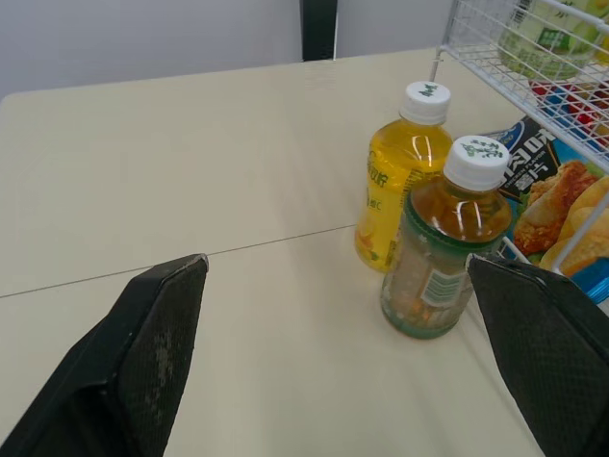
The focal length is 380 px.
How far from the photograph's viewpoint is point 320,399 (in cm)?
26.0

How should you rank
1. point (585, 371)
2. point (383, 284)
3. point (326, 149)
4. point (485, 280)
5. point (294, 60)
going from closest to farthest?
point (585, 371) → point (485, 280) → point (383, 284) → point (326, 149) → point (294, 60)

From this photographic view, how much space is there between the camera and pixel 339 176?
431 millimetres

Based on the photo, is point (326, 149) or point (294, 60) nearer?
point (326, 149)

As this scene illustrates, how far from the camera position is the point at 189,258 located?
9.6 centimetres

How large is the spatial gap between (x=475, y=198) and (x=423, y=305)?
0.285 feet

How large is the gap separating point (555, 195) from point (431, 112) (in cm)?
12.7

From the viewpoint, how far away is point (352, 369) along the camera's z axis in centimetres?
27.4

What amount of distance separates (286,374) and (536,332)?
0.740 feet

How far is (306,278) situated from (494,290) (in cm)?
24.9

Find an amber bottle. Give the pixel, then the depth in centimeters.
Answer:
[442, 253], 22.1 centimeters

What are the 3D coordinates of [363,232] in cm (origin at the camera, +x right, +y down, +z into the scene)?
(5.1, 0.3, 32.6)

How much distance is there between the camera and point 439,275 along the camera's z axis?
0.23 meters

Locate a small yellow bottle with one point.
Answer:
[403,176]

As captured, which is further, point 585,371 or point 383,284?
point 383,284

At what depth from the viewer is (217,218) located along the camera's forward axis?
386mm

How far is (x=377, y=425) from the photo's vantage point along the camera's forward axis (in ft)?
0.81

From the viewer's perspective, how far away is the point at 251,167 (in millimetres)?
445

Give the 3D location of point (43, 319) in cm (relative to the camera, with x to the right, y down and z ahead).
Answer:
(-21.3, 7.5, 30.6)
